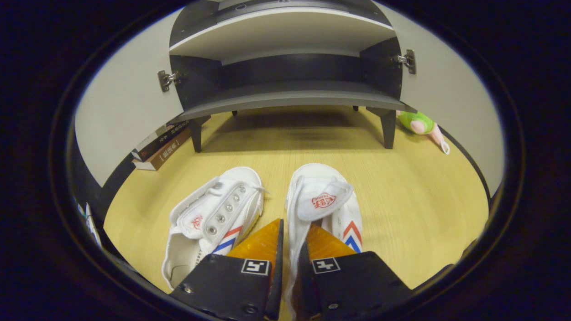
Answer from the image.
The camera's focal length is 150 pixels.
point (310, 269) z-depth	59 mm
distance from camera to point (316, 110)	461 mm
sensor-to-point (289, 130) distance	363 mm
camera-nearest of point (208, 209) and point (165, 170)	point (208, 209)
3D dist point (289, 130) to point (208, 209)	289 mm
